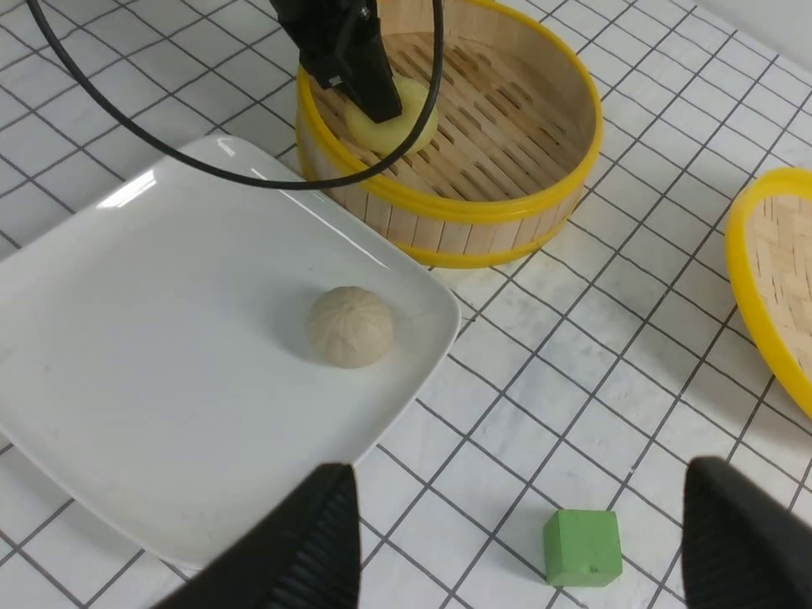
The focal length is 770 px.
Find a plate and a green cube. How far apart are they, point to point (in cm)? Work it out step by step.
Plate: at (120, 343), depth ≈ 46.0 cm
Green cube: at (583, 551), depth ≈ 41.7 cm
Offset in the image plane ≈ 29.3 cm
Depth offset = 46.0 − 41.7 = 4.3 cm
Straight-line distance = √(offset in the image plane² + depth offset²) = √(29.3² + 4.3²) = 29.6 cm
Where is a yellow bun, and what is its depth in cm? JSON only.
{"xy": [380, 136], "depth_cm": 54.0}
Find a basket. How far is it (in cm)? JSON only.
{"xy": [474, 200], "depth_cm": 54.9}
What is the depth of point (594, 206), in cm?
60.8
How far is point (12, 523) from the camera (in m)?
0.40
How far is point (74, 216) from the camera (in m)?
0.49
